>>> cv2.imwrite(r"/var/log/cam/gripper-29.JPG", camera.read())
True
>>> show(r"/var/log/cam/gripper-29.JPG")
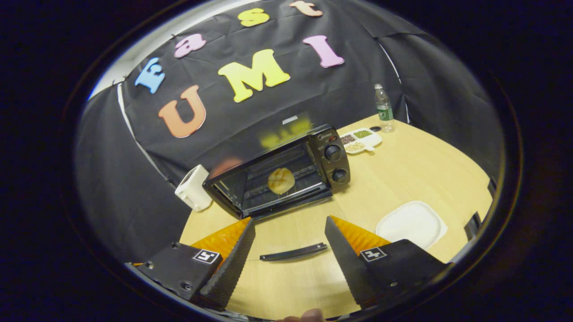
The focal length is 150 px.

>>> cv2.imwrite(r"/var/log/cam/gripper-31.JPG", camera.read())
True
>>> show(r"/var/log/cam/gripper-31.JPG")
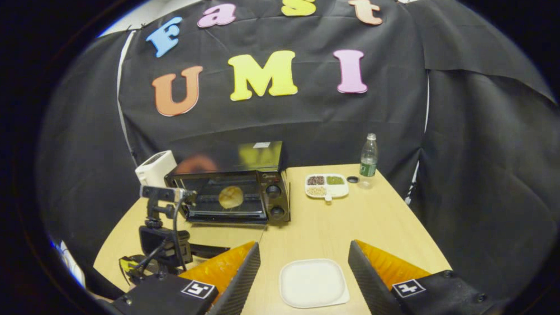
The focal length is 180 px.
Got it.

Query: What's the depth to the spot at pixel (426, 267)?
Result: 21.2 cm
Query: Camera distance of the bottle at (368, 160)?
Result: 54.1 cm
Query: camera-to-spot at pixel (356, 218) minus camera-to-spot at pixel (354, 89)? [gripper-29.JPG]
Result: -41.0 cm
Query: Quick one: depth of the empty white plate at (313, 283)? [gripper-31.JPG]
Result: 26.1 cm
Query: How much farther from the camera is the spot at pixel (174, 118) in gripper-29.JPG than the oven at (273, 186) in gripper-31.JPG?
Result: 18.1 cm
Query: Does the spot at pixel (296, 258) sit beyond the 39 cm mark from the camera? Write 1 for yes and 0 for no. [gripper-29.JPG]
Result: 0
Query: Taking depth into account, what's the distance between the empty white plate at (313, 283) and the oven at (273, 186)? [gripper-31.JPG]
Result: 26.4 cm
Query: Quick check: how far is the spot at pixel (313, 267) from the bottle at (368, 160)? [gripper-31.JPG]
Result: 41.8 cm
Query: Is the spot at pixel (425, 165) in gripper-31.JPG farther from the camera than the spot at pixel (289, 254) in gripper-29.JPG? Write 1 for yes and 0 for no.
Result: 1
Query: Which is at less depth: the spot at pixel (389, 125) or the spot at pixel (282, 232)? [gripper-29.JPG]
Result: the spot at pixel (282, 232)
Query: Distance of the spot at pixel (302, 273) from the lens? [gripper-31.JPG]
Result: 29.1 cm
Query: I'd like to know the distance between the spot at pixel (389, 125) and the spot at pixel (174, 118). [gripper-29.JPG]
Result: 107.0 cm
